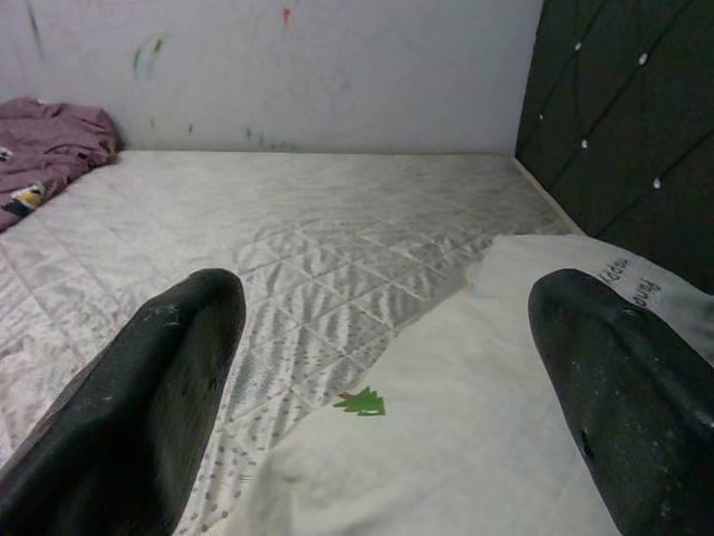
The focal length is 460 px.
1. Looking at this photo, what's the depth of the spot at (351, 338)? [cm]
From the lens, the spot at (351, 338) is about 67.4 centimeters away.
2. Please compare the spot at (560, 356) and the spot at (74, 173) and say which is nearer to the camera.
The nearer to the camera, of the spot at (560, 356) and the spot at (74, 173), is the spot at (560, 356).
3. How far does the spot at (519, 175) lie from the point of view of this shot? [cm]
The spot at (519, 175) lies at roughly 122.7 centimeters from the camera.
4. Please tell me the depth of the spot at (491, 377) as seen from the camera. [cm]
The photo places the spot at (491, 377) at a depth of 39.4 centimeters.
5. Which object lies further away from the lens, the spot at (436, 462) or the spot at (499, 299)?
Of the spot at (436, 462) and the spot at (499, 299), the more remote from the camera is the spot at (499, 299).
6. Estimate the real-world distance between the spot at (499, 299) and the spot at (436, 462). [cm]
Going straight from the spot at (499, 299) to the spot at (436, 462) covers 21.5 centimeters.
